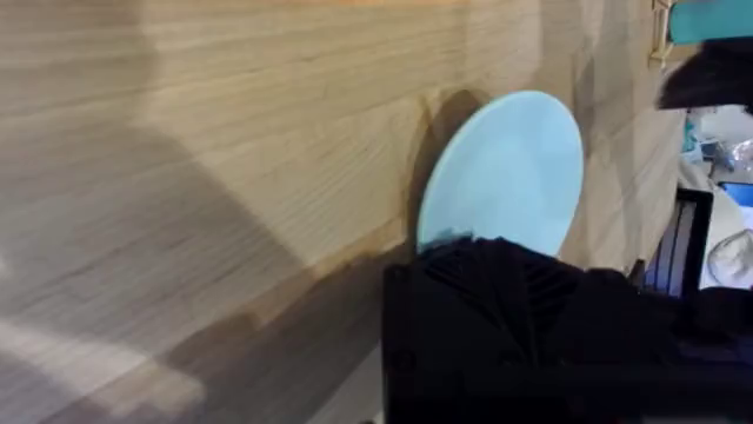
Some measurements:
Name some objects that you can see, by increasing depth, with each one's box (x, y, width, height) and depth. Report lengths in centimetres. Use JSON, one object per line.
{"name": "teal object", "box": [417, 91, 167, 165], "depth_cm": 18.8}
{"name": "black rack", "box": [634, 188, 79, 110], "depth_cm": 145.1}

